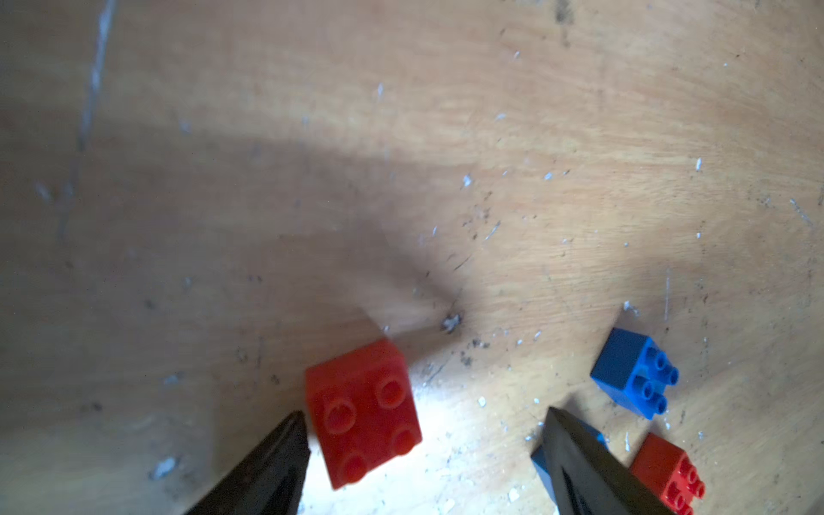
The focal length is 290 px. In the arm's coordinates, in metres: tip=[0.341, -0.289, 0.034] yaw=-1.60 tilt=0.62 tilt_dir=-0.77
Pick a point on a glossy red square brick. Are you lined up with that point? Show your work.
Glossy red square brick: at (363, 413)
Where the gripper would land if it went straight down: (421, 423)
Gap right in the picture: about -0.019 m
Gap up in the picture: about 0.007 m
Picture right, in the arm's axes = (cos(yaw), sin(yaw)) = (cos(-1.60), sin(-1.60)) = (-0.029, -1.000)
Picture up, in the arm's axes = (-sin(yaw), cos(yaw)) = (1.000, -0.029)
Move = gap right * picture right + gap up * picture up = -0.019 * (-0.029, -1.000) + 0.007 * (1.000, -0.029) = (0.008, 0.019) m
New position = tip + move = (0.341, -0.289) + (0.008, 0.019) = (0.349, -0.270) m
Distance to move = sqrt(0.008^2 + 0.019^2) = 0.021 m
Lined up (within 0.02 m)? 0.021 >= 0.02, so no
